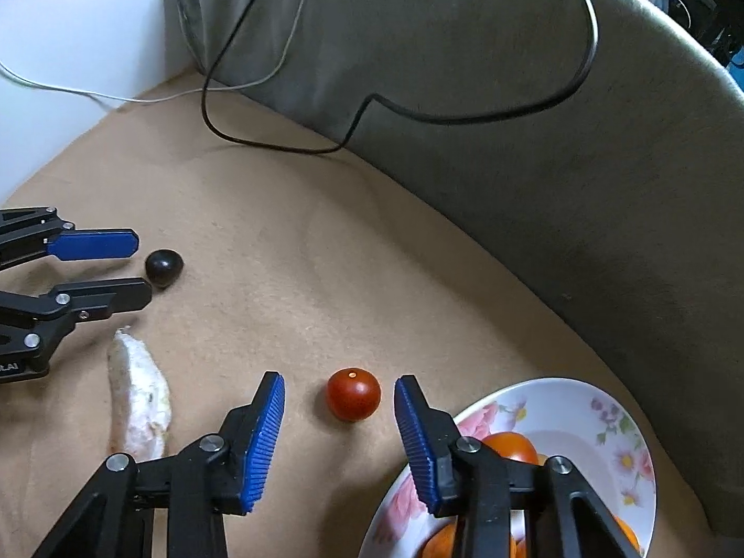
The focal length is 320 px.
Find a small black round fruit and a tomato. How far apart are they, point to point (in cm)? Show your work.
Small black round fruit: at (163, 266), depth ≈ 16.1 cm
Tomato: at (352, 392), depth ≈ 13.4 cm
Offset across the image ≈ 11.8 cm
Depth offset = 16.1 - 13.4 = 2.7 cm
Total distance = √(offset across the image² + depth offset²) = √(11.8² + 2.7²) = 12.1 cm
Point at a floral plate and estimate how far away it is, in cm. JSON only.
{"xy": [570, 418], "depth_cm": 12.5}
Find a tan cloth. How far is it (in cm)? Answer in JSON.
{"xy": [317, 269], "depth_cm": 18.4}
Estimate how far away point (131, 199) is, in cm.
20.8
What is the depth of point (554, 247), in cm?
15.3
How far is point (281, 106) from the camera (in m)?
0.259
